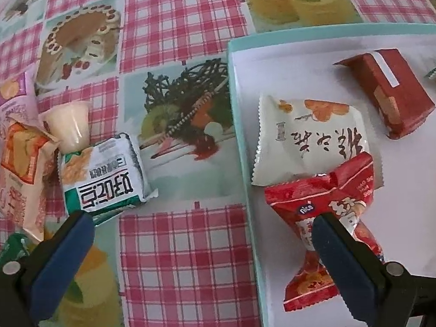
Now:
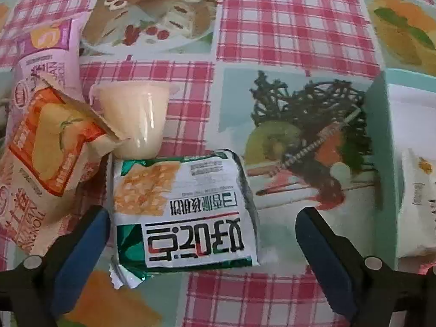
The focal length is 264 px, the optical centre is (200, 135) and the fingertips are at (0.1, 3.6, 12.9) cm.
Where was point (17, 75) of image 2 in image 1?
out of view
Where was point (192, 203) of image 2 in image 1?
[101, 169]
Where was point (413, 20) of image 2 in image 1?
out of view
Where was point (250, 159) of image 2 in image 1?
[145, 136]
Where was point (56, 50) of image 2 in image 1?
[18, 97]
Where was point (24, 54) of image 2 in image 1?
out of view
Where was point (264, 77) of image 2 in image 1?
[151, 76]
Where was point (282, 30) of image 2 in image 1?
[165, 35]
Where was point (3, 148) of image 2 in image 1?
out of view
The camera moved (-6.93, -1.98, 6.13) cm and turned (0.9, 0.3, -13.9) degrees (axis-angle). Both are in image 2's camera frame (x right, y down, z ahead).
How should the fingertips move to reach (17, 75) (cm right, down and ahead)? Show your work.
Match in image 1: out of view, so can't triangulate
Depth by eye ≈ 13.4 cm
Right of the camera ≈ -11.6 cm
Down from the camera ≈ -3.8 cm
From the fingertips = (right, down, depth) - fingertips = (-11.6, -3.8, 13.4) - (0.1, 3.6, 12.9) = (-11.7, -7.4, 0.5) cm
If I closed now, would that point be between the fingertips? no
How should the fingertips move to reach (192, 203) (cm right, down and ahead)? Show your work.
Match in image 1: (101, 169)
Lens distortion: too large to triangulate
Depth by eye ≈ 10.8 cm
Right of the camera = (x - centre x) * depth / focal length = (192 - 200) * 10.8 / 264 = -0.3 cm
Down from the camera = (y - centre y) * depth / focal length = (203 - 135) * 10.8 / 264 = 2.8 cm
From the fingertips = (right, down, depth) - fingertips = (-0.3, 2.8, 10.8) - (0.1, 3.6, 12.9) = (-0.4, -0.8, -2.1) cm
If I closed now, would that point be between the fingertips? maybe
